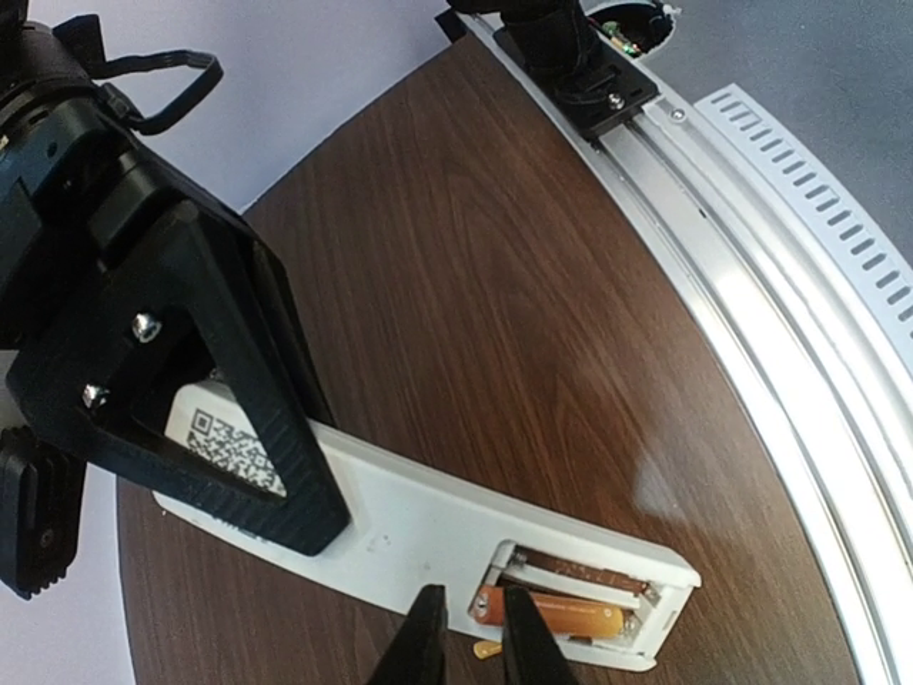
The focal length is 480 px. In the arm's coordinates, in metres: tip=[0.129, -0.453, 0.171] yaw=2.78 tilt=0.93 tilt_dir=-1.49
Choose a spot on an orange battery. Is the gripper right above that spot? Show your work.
Orange battery: pixel (568, 617)
Spot straight below the gripper: (501, 600)
Offset right in the picture ≈ 0.012 m
Offset up in the picture ≈ -0.006 m
Picture right, in the arm's axes = (cos(yaw), sin(yaw)) = (cos(2.78), sin(2.78)) = (-0.935, 0.354)
Picture up, in the arm's axes = (-sin(yaw), cos(yaw)) = (-0.354, -0.935)
Move = offset right · picture right + offset up · picture up = 0.012 · (-0.935, 0.354) + (-0.006) · (-0.354, -0.935) = (-0.009, 0.010) m
Goal = tip + move = (0.129, -0.453) + (-0.009, 0.010) = (0.120, -0.443) m
Length of the move = √((-0.009)² + 0.010²) = 0.013 m
Lined up (within 0.02 m)? 0.013 < 0.02, so yes
